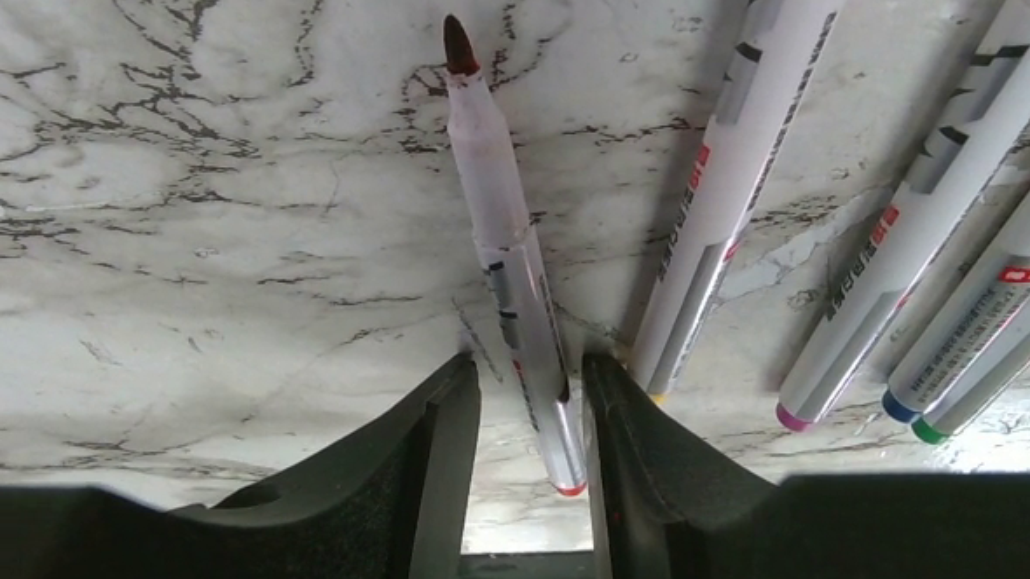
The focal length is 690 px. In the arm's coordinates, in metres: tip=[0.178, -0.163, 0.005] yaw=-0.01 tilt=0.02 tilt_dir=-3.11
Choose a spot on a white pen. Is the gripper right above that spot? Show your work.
White pen: at (510, 255)
Where the gripper would land: (531, 366)
Gap right in the picture ≈ -0.001 m
Gap up in the picture ≈ 0.044 m
Picture right, in the arm's axes = (cos(yaw), sin(yaw)) = (cos(-0.01), sin(-0.01)) = (1.000, -0.010)
Picture up, in the arm's axes = (-sin(yaw), cos(yaw)) = (0.010, 1.000)
Move = gap right × picture right + gap up × picture up = -0.001 × (1.000, -0.010) + 0.044 × (0.010, 1.000) = (-0.001, 0.044) m
New position = tip + move = (0.178, -0.163) + (-0.001, 0.044) = (0.177, -0.119) m
Distance to move = √((-0.001)² + 0.044²) = 0.044 m
Lined up (within 0.02 m)? 0.044 ≥ 0.02, so no
